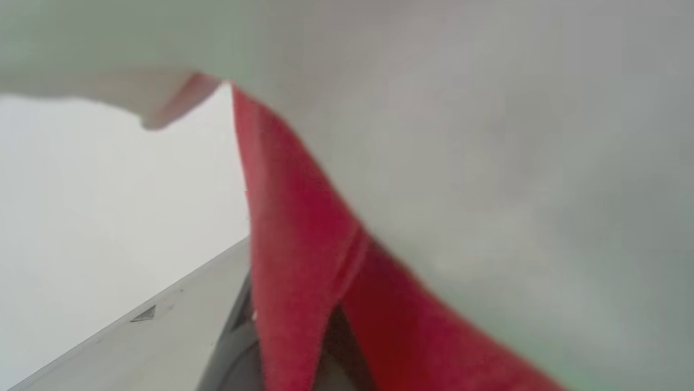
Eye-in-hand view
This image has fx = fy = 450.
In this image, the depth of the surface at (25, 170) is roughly 0.491 metres.
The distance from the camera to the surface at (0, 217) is 0.479 metres.
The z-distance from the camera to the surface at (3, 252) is 0.485 metres.
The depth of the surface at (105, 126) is 0.547 metres.
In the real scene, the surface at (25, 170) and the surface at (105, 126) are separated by 0.112 metres, point to point.
